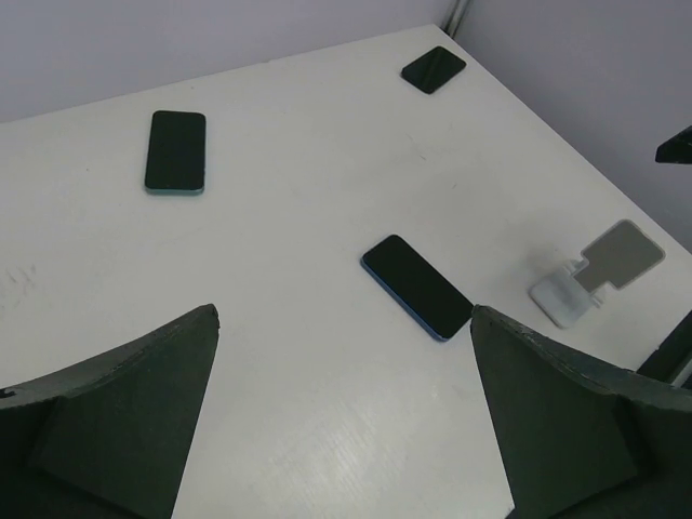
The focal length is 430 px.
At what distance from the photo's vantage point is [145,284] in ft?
1.505

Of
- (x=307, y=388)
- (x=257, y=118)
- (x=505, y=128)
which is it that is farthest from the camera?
(x=505, y=128)

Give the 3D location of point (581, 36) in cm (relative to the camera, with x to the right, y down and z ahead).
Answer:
(40.1, -39.6, 72.2)

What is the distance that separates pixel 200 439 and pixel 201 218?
10.01 inches

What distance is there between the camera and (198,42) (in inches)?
23.61

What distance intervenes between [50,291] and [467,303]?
0.466 metres

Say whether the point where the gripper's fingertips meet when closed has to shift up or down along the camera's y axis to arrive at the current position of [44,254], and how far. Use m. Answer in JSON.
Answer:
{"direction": "up", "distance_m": 0.030}

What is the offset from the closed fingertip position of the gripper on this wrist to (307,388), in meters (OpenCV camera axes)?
(-0.041, 0.110, 0.291)

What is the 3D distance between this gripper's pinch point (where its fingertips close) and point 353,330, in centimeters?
34.0

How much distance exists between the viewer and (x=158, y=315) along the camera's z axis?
445mm

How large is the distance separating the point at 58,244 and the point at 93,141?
15.9 cm

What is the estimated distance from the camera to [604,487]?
0.237 feet

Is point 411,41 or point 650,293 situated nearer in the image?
point 650,293

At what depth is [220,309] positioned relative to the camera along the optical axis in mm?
463

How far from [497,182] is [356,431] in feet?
1.456

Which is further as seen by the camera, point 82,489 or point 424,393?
point 424,393

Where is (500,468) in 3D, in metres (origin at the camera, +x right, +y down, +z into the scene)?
(0.159, 0.212, 0.441)

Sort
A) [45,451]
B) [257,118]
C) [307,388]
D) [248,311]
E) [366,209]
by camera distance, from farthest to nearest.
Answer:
[257,118] > [366,209] > [248,311] > [307,388] > [45,451]

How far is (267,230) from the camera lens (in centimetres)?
52.8

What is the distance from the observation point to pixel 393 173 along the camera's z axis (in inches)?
24.63

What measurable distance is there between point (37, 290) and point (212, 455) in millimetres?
248

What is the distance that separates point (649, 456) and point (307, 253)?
0.474m

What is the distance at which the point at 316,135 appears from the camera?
0.631 m

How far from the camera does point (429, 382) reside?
0.472 metres

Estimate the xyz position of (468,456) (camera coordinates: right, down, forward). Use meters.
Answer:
(0.125, 0.199, 0.440)

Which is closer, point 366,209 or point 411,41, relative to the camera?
point 366,209

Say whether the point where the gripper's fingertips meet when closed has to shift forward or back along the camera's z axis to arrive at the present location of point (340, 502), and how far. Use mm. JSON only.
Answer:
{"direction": "forward", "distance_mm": 244}
